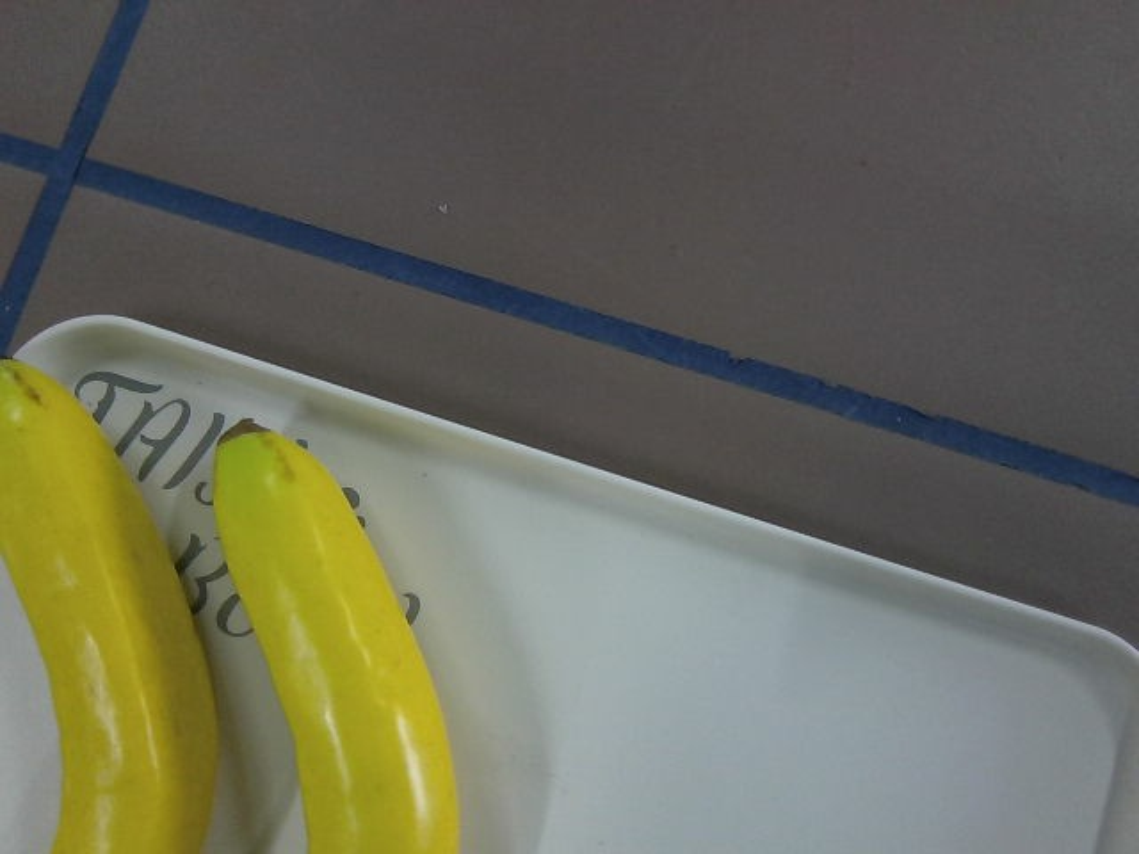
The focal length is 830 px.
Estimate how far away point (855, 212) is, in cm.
28.1
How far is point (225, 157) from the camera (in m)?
0.284
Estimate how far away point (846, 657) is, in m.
0.261
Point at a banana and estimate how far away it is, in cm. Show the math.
Location: (353, 685)
Endpoints: (267, 660), (404, 621)
Span in the image = √((404 - 267)² + (660 - 621)²) = 142 px
Physical span ≈ 3.9 cm
Distance from the camera = focal length · physical span / span in the image = 830 · 3.9 / 142 = 22.8 cm
